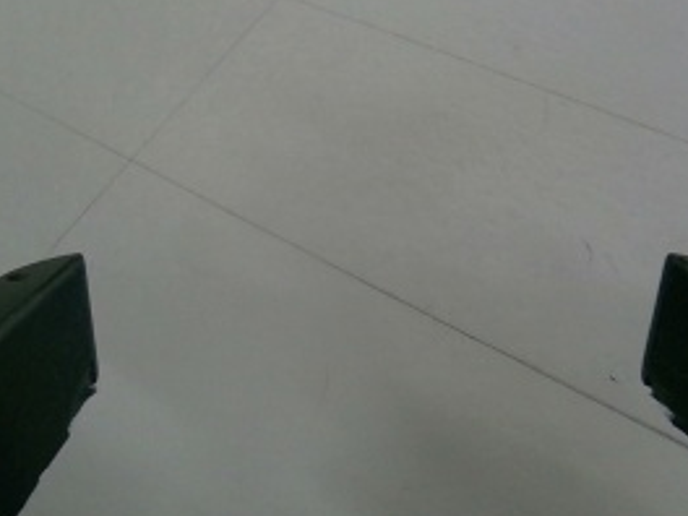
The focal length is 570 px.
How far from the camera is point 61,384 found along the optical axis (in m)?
0.078

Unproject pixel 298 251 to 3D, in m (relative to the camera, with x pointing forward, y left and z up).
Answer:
(0.171, 0.014, 0.002)

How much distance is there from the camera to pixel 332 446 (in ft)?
0.480

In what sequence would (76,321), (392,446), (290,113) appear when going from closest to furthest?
(76,321) < (392,446) < (290,113)

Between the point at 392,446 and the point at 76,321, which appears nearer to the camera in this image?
the point at 76,321

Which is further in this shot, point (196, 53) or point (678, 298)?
point (196, 53)

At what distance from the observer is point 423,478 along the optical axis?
14.3 centimetres

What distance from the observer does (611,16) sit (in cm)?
21.2

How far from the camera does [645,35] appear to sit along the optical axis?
8.18 inches

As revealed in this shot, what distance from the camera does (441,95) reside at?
0.197m

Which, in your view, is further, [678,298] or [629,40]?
[629,40]

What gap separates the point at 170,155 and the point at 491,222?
0.351 ft

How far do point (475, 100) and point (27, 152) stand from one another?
15.6 centimetres

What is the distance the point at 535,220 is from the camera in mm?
175

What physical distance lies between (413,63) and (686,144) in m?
0.093

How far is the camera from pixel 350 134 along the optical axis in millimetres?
190

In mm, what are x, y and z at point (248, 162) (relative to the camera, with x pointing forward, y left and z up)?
(186, 32, 32)

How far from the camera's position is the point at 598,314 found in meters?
0.162

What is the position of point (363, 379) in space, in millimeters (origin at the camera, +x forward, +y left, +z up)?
(154, -5, -32)

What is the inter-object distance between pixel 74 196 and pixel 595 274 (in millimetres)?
164

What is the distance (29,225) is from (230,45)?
0.317 feet

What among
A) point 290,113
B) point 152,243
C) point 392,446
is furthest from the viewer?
point 290,113

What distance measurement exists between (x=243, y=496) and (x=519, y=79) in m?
0.160
